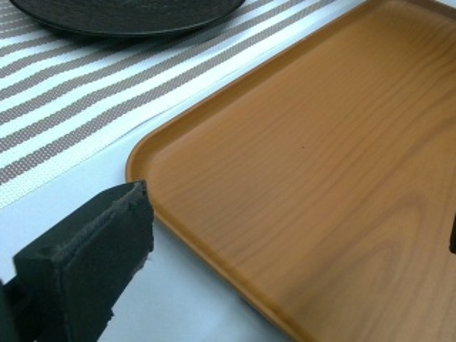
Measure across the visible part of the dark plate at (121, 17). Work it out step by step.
Physical size ≈ 14.0 cm
Edge pixels: (34, 18), (221, 18)
Size in pixels = 221 - 34 = 187 px
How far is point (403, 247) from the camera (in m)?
0.16
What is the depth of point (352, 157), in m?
0.20
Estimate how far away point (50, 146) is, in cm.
18.5
